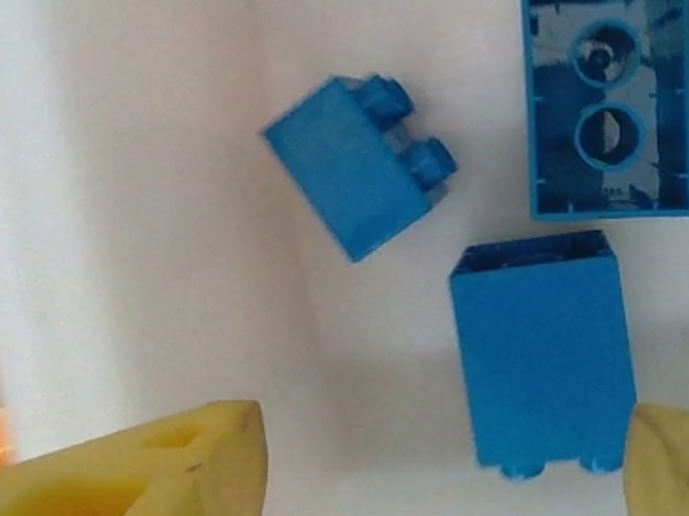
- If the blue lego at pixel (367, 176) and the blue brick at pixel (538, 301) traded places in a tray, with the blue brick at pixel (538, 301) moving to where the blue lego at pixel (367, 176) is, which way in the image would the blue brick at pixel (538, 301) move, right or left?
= left
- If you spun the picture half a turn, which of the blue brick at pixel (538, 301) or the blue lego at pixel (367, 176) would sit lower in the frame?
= the blue lego
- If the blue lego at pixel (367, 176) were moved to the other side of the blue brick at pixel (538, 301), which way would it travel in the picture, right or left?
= right
